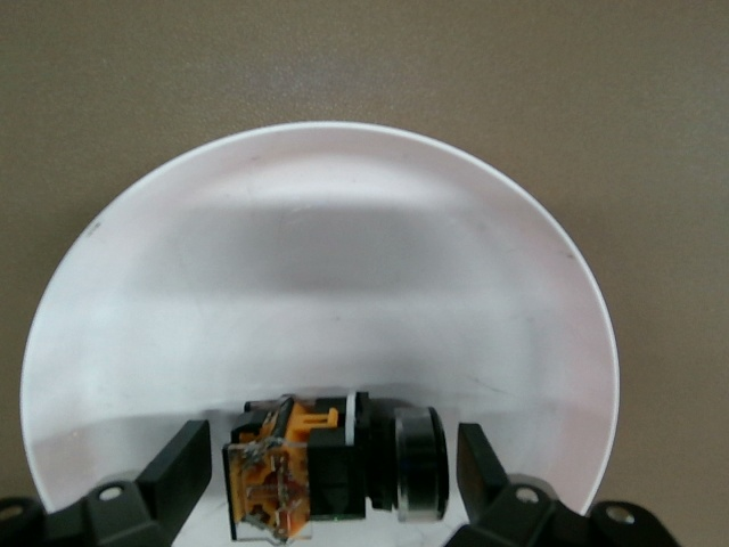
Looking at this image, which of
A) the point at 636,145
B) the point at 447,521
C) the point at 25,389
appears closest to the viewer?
the point at 25,389

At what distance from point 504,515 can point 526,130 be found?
11.3 cm

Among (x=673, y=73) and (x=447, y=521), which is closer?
(x=673, y=73)

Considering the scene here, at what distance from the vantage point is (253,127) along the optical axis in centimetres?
13.6

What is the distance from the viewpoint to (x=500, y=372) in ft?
0.516

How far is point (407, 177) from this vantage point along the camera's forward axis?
0.134 meters

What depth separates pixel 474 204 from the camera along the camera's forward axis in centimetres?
13.6

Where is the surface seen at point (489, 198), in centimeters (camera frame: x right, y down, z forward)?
(3.7, -2.3, 13.3)

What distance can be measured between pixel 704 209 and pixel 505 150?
7.6 cm

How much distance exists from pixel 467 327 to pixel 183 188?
101 mm

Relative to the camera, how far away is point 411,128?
0.140 meters

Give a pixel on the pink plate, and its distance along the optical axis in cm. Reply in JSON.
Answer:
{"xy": [318, 285], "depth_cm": 14.6}

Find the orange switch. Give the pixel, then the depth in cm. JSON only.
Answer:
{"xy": [325, 462], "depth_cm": 13.0}

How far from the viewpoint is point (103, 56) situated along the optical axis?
12.9cm

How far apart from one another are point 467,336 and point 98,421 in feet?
0.416

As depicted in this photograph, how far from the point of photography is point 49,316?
0.407 ft

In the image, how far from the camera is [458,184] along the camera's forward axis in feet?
0.434

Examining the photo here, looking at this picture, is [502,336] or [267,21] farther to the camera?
[502,336]

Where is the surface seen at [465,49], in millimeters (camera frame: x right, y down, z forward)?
(31, -70, 137)
